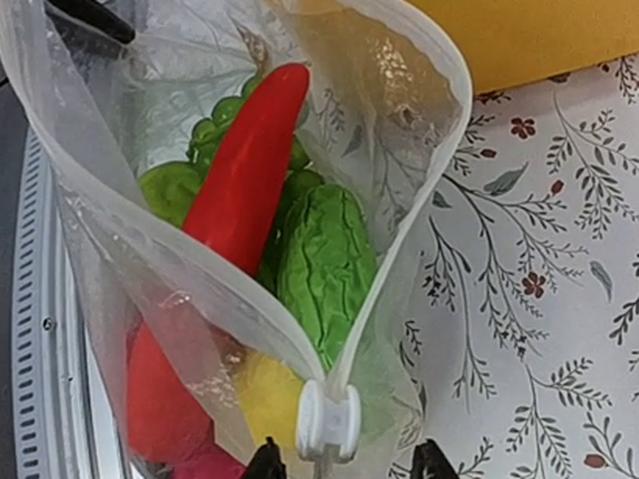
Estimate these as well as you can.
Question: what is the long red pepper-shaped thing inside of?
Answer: a translucent zip bag

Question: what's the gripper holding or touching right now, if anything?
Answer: the edge of a clear plastic bag

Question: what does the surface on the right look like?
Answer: It's a white surface printed with a pattern of leafy vines and small red flowers.

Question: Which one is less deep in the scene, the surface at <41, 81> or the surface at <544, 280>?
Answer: Looking at the surface at <41, 81> and the surface at <544, 280>, the camera sits closer to the surface at <41, 81>.

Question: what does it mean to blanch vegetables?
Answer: boil briefly, then cool in ice water

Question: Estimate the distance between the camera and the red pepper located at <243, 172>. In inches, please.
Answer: Along the camera's viewing axis, the red pepper located at <243, 172> is 7.0 inches out.

